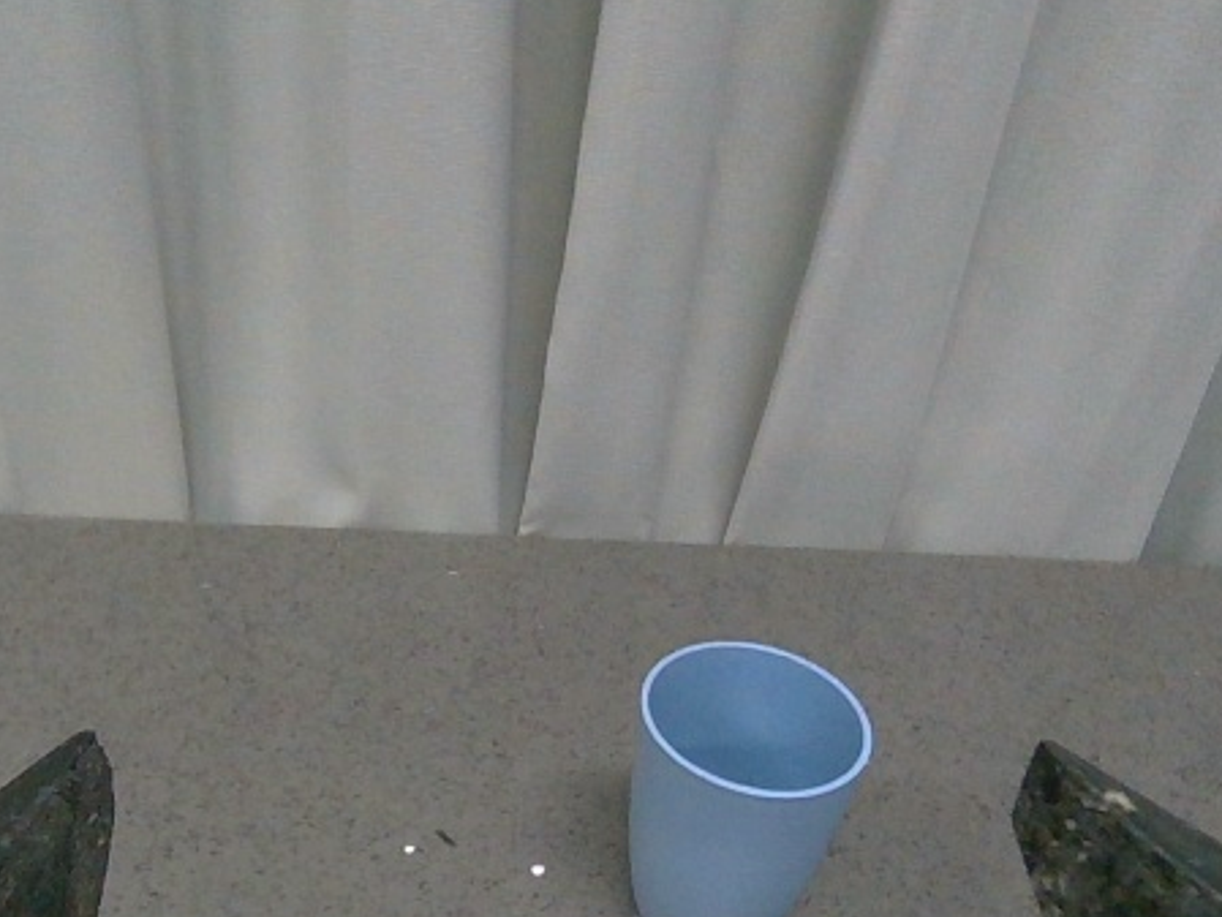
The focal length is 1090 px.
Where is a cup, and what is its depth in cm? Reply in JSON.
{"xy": [757, 741], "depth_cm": 42.0}
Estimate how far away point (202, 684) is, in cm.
52.7
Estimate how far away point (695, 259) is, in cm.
56.7
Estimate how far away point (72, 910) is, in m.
0.09
